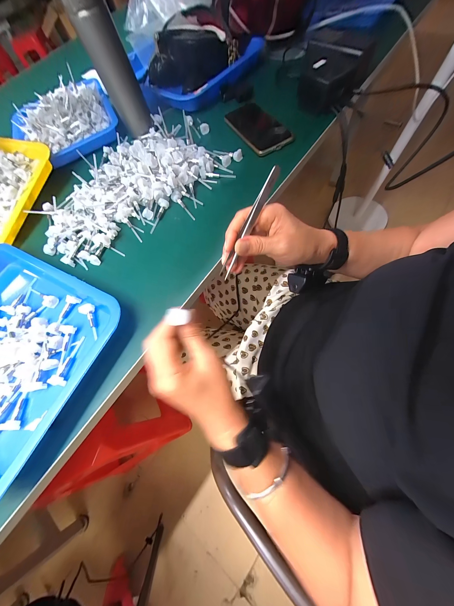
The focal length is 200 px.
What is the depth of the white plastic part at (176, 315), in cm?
21.5
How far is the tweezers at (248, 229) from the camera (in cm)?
23.4
